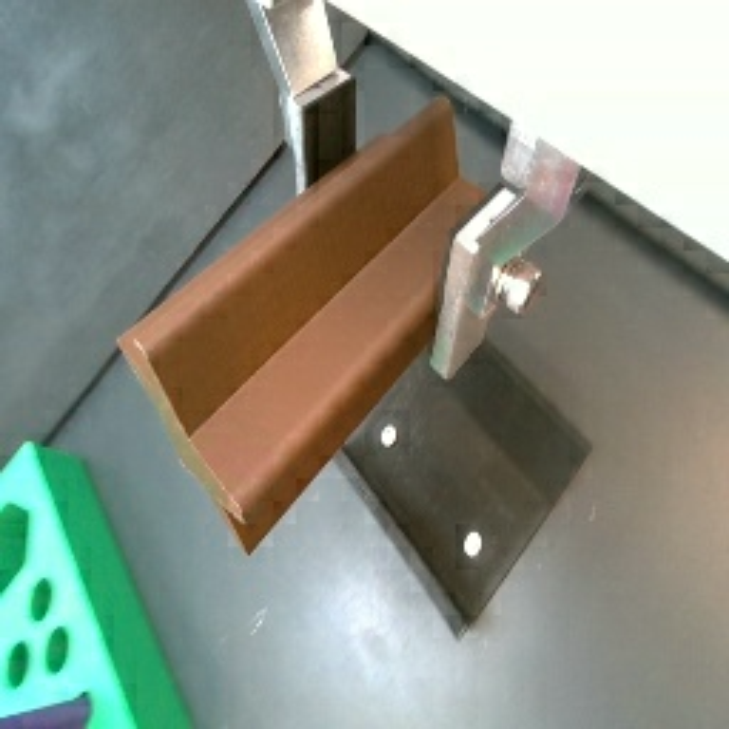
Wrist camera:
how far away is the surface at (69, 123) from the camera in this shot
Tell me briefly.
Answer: The surface at (69, 123) sits 363 millimetres from the camera.
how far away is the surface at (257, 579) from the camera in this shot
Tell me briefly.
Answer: The surface at (257, 579) sits 318 millimetres from the camera.
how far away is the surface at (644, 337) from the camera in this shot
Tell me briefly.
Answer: The surface at (644, 337) sits 287 millimetres from the camera.
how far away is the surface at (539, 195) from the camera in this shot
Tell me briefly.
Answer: The surface at (539, 195) sits 107 millimetres from the camera.
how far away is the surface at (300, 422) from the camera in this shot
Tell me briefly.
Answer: The surface at (300, 422) sits 109 millimetres from the camera.
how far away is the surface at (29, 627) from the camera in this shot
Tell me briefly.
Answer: The surface at (29, 627) sits 301 millimetres from the camera.
